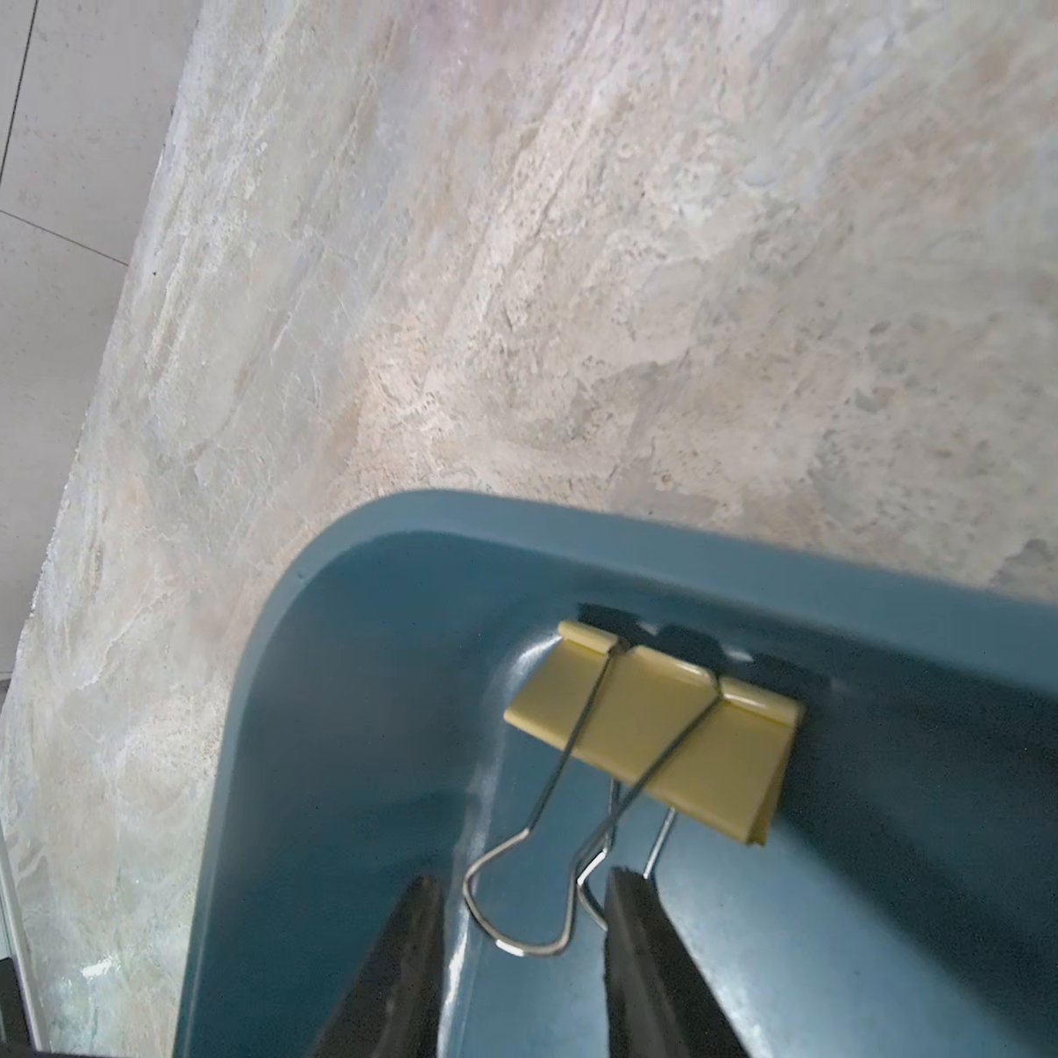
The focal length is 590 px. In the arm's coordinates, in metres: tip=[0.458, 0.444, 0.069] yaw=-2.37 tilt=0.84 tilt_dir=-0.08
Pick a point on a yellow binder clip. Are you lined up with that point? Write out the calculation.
Yellow binder clip: at (664, 743)
Going straight down, the gripper lands at: (634, 837)
Offset right in the image: about 0.013 m
Offset up in the image: about 0.021 m
Image right, in the arm's axes = (cos(yaw), sin(yaw)) = (cos(-2.37), sin(-2.37)) = (-0.717, -0.697)
Image up, in the arm's axes = (-sin(yaw), cos(yaw)) = (0.697, -0.717)
Move = offset right * image right + offset up * image up = 0.013 * (-0.717, -0.697) + 0.021 * (0.697, -0.717) = (0.005, -0.024) m
Target = tip + move = (0.458, 0.444) + (0.005, -0.024) = (0.463, 0.420) m
Length of the move = sqrt(0.005^2 + (-0.024)^2) = 0.025 m
Lined up (within 0.02 m)? 0.025 >= 0.02, so no
